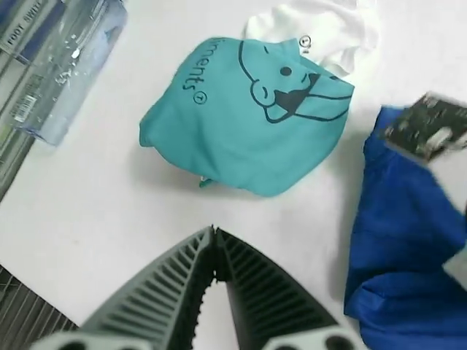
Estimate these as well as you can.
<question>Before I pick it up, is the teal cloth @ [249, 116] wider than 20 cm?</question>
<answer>No</answer>
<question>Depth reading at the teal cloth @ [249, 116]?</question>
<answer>29.1 cm</answer>
